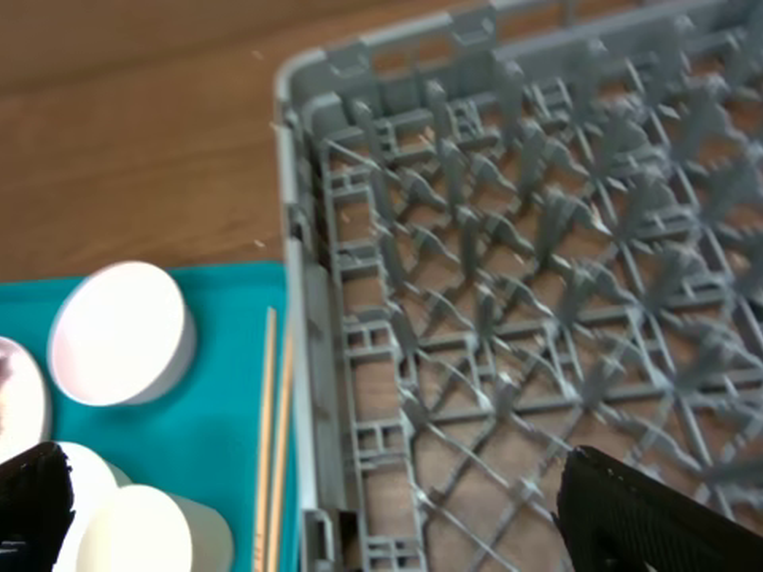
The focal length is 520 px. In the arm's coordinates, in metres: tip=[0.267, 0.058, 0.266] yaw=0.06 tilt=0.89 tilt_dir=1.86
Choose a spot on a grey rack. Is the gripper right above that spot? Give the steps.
Grey rack: at (652, 180)
Going straight down, the gripper lands at: (426, 507)
Gap right in the image ~ 0.145 m
Gap up in the image ~ 0.166 m
Image right, in the arm's axes = (cos(yaw), sin(yaw)) = (cos(0.06), sin(0.06)) = (0.998, 0.060)
Image up, in the arm's axes = (-sin(yaw), cos(yaw)) = (-0.060, 0.998)
Move = gap right * image right + gap up * image up = 0.145 * (0.998, 0.060) + 0.166 * (-0.060, 0.998) = (0.135, 0.174) m
Target = tip + move = (0.267, 0.058) + (0.135, 0.174) = (0.402, 0.232) m
Length of the move = sqrt(0.135**2 + 0.174**2) = 0.220 m
Lined up (within 0.02 m)? 0.220 >= 0.02, so no
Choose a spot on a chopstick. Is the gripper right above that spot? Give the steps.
Chopstick: at (271, 326)
Going straight down, the gripper lands at: (426, 507)
Gap right in the image ~ -0.113 m
Gap up in the image ~ 0.134 m
Image right, in the arm's axes = (cos(yaw), sin(yaw)) = (cos(0.06), sin(0.06)) = (0.998, 0.060)
Image up, in the arm's axes = (-sin(yaw), cos(yaw)) = (-0.060, 0.998)
Move = gap right * image right + gap up * image up = -0.113 * (0.998, 0.060) + 0.134 * (-0.060, 0.998) = (-0.121, 0.127) m
Target = tip + move = (0.267, 0.058) + (-0.121, 0.127) = (0.146, 0.185) m
Length of the move = sqrt((-0.121)**2 + 0.127**2) = 0.175 m
Lined up (within 0.02 m)? 0.175 >= 0.02, so no
